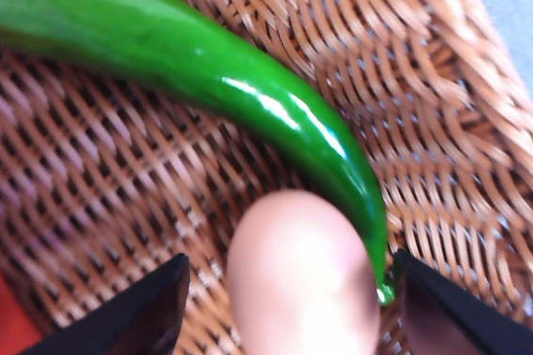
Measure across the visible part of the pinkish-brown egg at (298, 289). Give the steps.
True size ~ 4.2 cm
Edges: (230, 302), (372, 277)
Size in the image = sqrt((372 - 230)**2 + (302 - 277)**2) = 144 px
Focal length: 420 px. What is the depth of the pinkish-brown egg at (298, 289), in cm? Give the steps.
Depth = focal length * true size / size in the image = 420 * 4.2 / 144 = 12.2 cm
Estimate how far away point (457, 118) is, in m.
0.117
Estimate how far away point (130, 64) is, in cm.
10.7
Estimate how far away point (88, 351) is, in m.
0.075
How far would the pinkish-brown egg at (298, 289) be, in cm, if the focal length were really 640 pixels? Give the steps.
Depth = focal length * true size / size in the image = 640 * 4.2 / 144 = 18.7 cm
